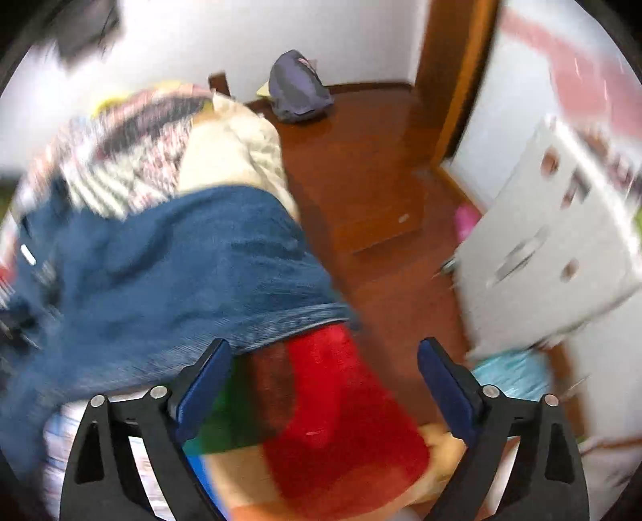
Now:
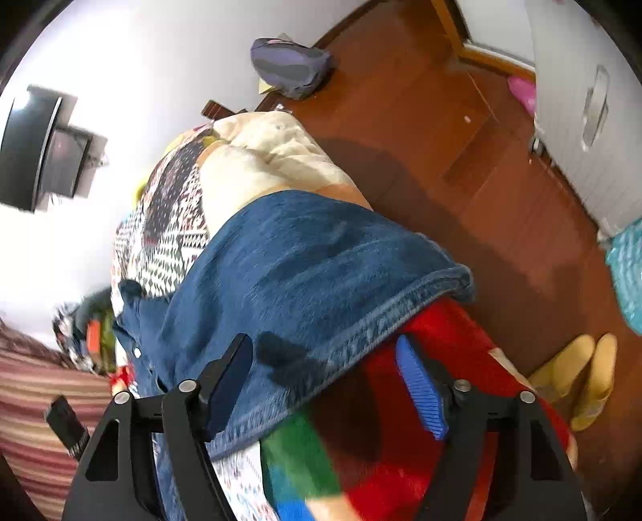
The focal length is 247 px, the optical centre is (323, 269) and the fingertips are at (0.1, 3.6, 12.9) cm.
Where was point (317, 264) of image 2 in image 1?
[271, 257]
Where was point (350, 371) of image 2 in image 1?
[274, 344]
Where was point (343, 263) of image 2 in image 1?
[290, 266]
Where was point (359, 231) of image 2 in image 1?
[302, 252]
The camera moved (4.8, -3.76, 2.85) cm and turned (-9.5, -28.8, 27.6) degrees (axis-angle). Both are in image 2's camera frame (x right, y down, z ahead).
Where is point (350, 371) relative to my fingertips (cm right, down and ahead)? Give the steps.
Match in image 1: (274, 344)
Lens distortion: small
With the camera's turn undone = (274, 344) rotated by (9.5, 28.8, -27.6) degrees = (428, 289)
Disparity in y = 289 - 371 = -82 px
Pixels from centre = 289 - 269 = 20 px
Depth = (focal length * move down - pixels from centre * move ahead) / disparity = (247 * (-3.76) - 20 * 2.85) / (-82) = (-928.72 - 57) / (-82) = -985.72 / (-82) = 12.0 cm
Right of the camera ~ 1.4 cm
Down from the camera ~ 5.3 cm
Offset = (right, down, depth) - fingertips = (1.4, 5.3, 12.0) - (0.1, 3.6, 12.9) = (1.3, 1.7, -0.9) cm
Between the fingers? maybe
